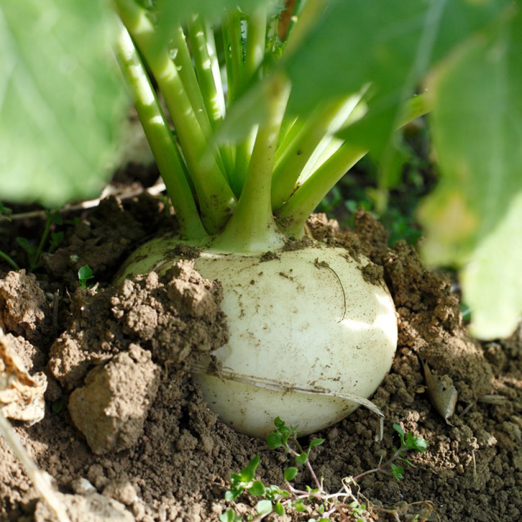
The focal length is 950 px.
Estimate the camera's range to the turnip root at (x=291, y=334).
approximately 40.1 centimeters
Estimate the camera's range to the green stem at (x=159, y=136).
approximately 42.6 centimeters
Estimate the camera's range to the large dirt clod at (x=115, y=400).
approximately 36.9 centimeters
